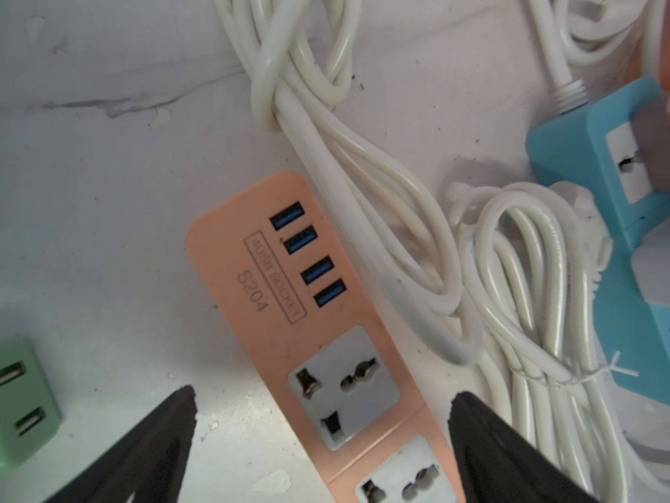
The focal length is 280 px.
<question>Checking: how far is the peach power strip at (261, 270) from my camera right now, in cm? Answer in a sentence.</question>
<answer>The peach power strip at (261, 270) appears at a camera distance of 10.1 cm.</answer>
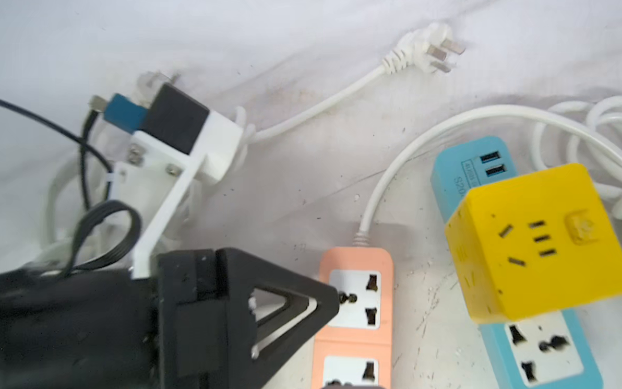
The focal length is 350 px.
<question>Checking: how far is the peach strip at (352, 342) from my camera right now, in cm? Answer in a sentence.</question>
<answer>The peach strip at (352, 342) appears at a camera distance of 21.2 cm.</answer>
